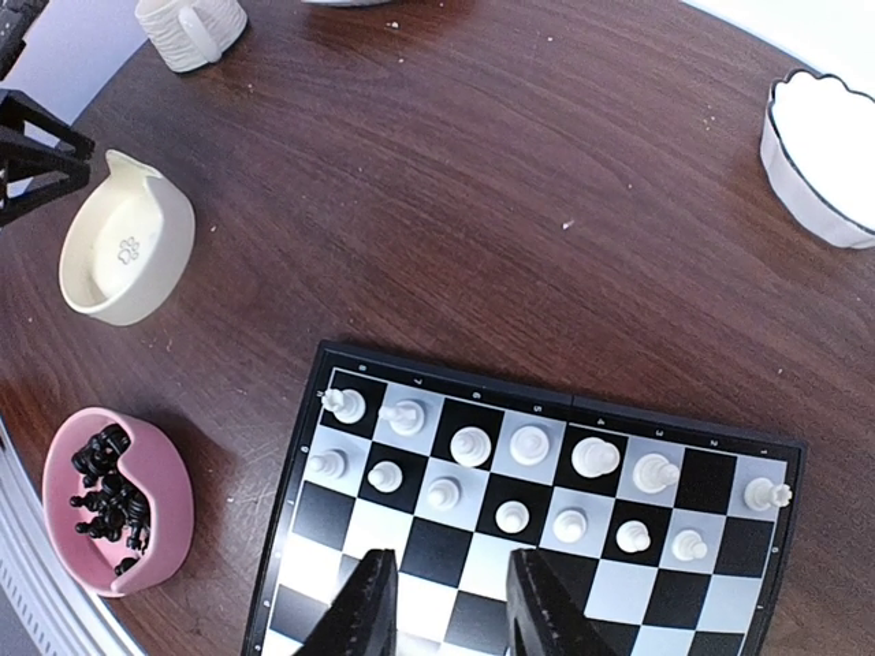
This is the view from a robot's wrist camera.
> Give the pixel coordinates of the pink bowl.
(162,509)
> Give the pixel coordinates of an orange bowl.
Not in view
